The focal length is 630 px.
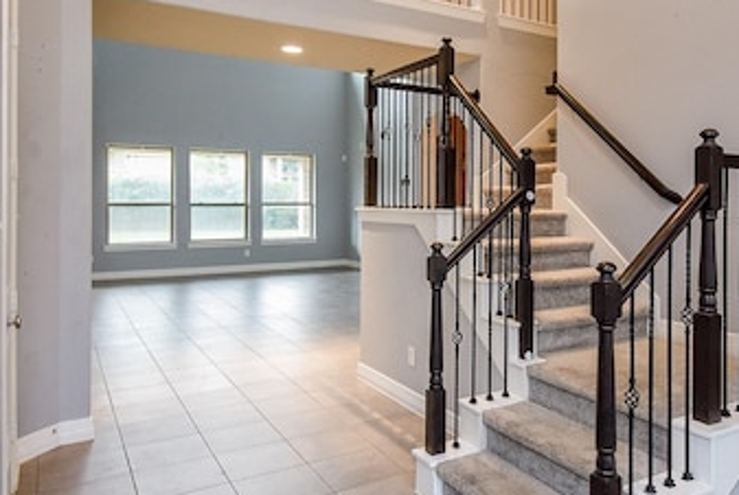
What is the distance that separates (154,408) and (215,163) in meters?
7.82

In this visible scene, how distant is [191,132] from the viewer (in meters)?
11.6

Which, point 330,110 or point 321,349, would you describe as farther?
point 330,110

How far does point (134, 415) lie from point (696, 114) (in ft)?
13.1

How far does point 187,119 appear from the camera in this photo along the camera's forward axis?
11527mm

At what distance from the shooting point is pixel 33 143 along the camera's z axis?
3.84m

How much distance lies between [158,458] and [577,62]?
351 cm

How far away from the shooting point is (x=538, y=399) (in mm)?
3024

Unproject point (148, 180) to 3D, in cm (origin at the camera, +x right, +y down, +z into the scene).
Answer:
(-367, -120, 1155)

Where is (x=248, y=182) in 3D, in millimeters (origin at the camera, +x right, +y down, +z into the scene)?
(-2116, -1236, 12104)

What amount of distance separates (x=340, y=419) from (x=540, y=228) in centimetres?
180

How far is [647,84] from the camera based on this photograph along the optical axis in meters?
3.51

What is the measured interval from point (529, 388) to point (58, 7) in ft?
11.1

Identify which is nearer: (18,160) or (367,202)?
(18,160)

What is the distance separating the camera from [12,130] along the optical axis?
121 inches

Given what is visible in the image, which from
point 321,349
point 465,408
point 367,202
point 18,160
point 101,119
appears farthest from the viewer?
point 101,119

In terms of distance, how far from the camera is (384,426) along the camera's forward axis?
13.2 ft

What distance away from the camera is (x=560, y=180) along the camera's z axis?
14.1 feet

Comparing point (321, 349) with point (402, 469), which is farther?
point (321, 349)

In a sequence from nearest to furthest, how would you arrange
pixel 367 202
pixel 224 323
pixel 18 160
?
pixel 18 160
pixel 367 202
pixel 224 323

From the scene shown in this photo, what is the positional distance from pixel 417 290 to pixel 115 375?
2783 mm

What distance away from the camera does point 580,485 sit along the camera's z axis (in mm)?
2443

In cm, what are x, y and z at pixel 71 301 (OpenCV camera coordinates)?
(-167, 29, 403)
